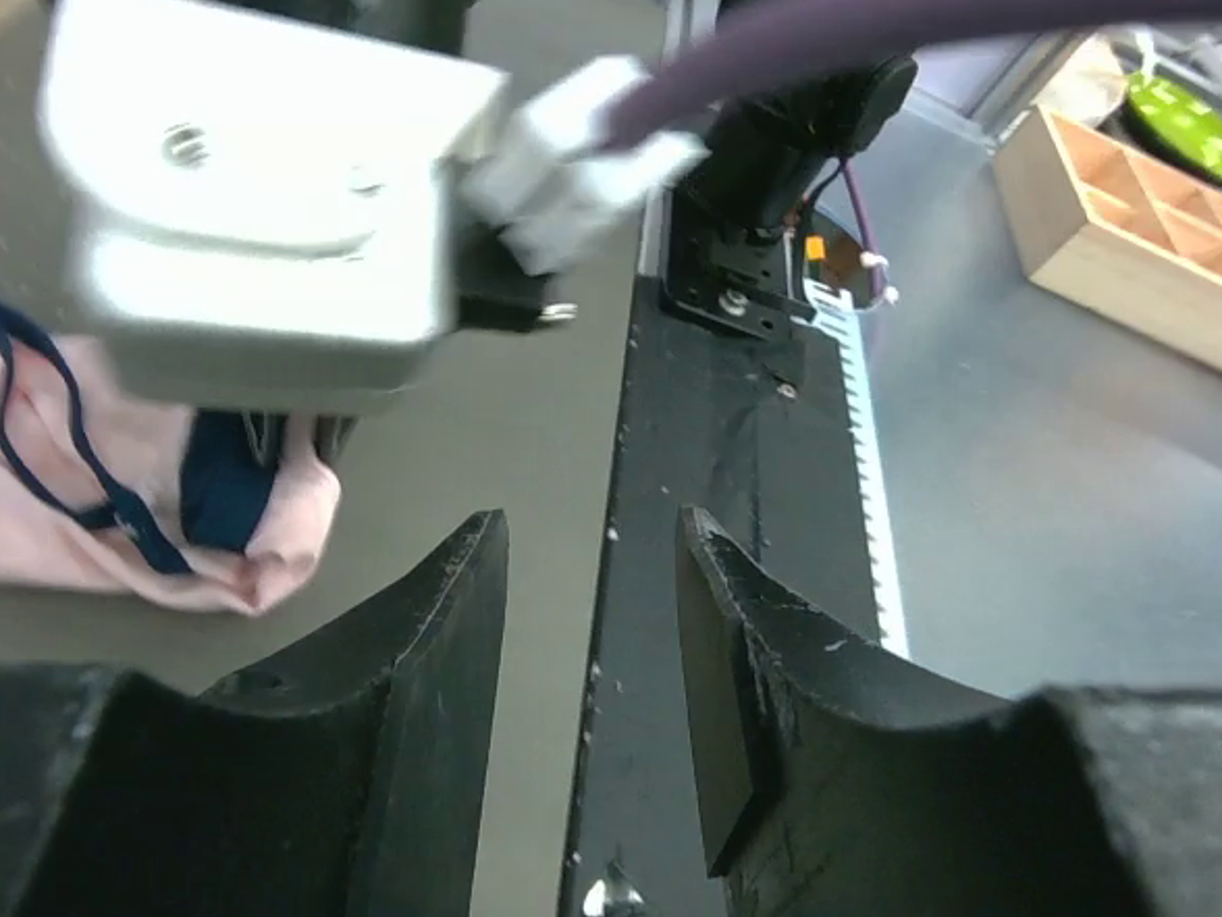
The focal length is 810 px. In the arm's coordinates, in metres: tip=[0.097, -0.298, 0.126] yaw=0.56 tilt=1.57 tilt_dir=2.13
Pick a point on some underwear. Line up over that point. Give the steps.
Underwear: at (57, 481)
Spot straight below the gripper: (438, 734)
Error right in the picture ≈ -0.117 m
Error up in the picture ≈ 0.050 m
Picture right, in the arm's axes = (cos(yaw), sin(yaw)) = (cos(0.56), sin(0.56)) = (0.847, 0.531)
Picture up, in the arm's axes = (-sin(yaw), cos(yaw)) = (-0.531, 0.847)
Move = error right · picture right + error up · picture up = -0.117 · (0.847, 0.531) + 0.050 · (-0.531, 0.847) = (-0.126, -0.020) m
New position = tip + move = (0.097, -0.298) + (-0.126, -0.020) = (-0.029, -0.318) m
Distance to move = √((-0.126)² + (-0.020)²) = 0.128 m
Lined up already (within 0.02 m)? 0.128 ≥ 0.02, so no
